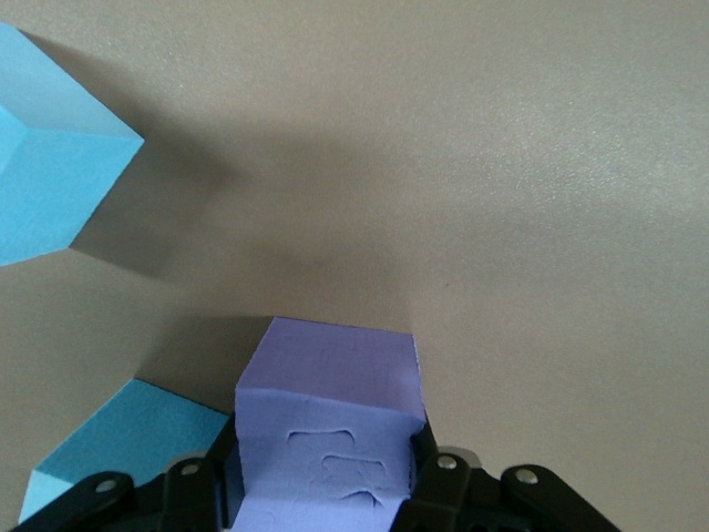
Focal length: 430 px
### Need depth of the purple cube @ x=327, y=427 from the camera.
A. 9 inches B. 17 inches C. 3 inches D. 5 inches
D.

### How far from the camera would you say the point at x=589, y=360 is?
A. 7 inches B. 12 inches
A.

### Tell me how far into the scene the point at x=213, y=21 sits, measured from the camera.
A. 10 inches B. 6 inches
B.

